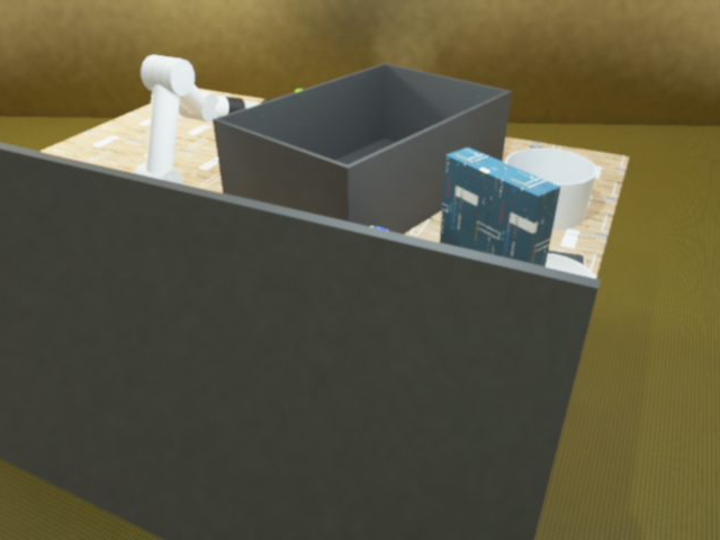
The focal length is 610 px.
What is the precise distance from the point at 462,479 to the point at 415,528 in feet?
0.61

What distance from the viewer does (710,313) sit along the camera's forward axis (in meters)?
2.36

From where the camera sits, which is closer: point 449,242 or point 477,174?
point 477,174

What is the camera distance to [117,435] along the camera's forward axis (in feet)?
4.59

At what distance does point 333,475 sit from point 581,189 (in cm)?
78.7

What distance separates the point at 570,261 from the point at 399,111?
78.2 cm

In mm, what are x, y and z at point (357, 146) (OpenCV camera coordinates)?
(-8, -351, 1747)

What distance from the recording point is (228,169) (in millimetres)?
1383

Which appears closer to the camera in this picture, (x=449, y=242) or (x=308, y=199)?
(x=449, y=242)

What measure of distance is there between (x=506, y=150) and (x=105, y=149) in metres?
1.16

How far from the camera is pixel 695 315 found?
2.35m

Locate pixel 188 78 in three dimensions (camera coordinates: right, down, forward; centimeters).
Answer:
(-36.7, -41.0, 131.2)

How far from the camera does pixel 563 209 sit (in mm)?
1339

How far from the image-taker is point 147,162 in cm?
133.0

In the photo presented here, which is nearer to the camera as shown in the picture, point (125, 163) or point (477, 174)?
point (477, 174)

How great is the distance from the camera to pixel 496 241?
3.269 ft

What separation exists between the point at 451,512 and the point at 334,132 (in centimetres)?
102.6

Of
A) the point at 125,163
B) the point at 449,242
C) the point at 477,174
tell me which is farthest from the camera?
the point at 125,163

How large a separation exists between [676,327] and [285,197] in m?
1.72

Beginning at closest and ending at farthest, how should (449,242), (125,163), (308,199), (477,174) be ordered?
(477,174)
(449,242)
(308,199)
(125,163)

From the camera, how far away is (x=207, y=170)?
1.65 m

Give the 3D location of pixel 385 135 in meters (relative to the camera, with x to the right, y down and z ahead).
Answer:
(0.075, -0.400, 1.822)

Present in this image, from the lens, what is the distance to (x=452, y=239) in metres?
1.08
